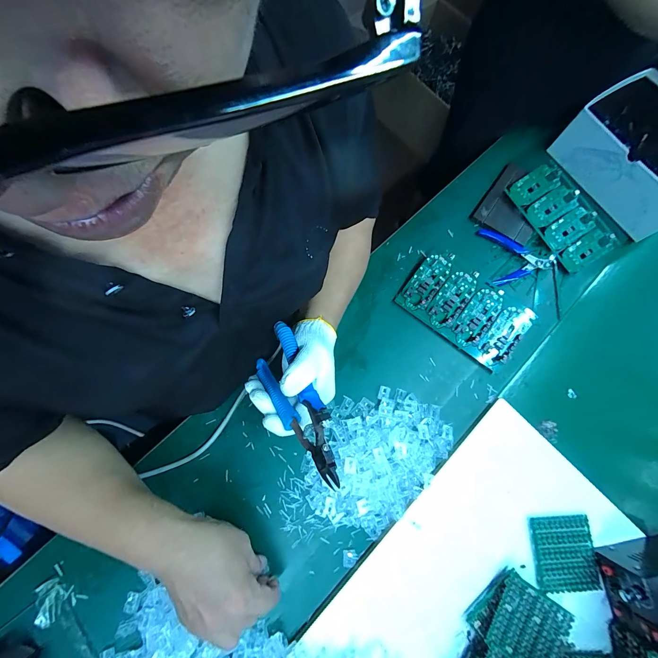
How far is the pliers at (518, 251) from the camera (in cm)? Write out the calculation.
Edge pixels: (476, 231), (555, 265)
Physical size across the line of sight ≈ 14.0 cm
Size in pixels = sqrt((555 - 476)^2 + (265 - 231)^2) = 86 px
Focal length ≈ 310 px
Depth = focal length * physical size / size in pixels = 310 * 14.0 / 86 = 50.5 cm
